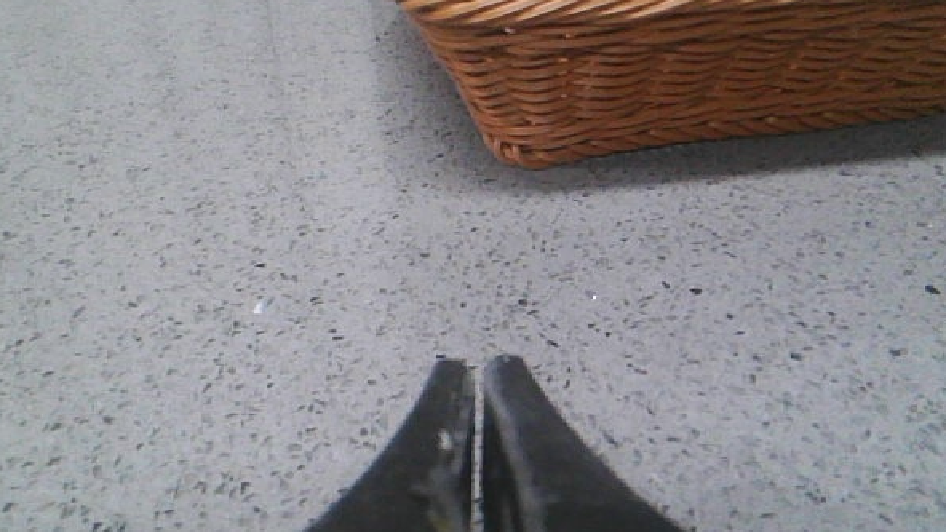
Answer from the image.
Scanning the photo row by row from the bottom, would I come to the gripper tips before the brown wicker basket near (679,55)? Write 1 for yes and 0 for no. 1.
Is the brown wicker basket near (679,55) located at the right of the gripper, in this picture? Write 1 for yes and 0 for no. 1
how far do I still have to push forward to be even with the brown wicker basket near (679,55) 12.4 centimeters.
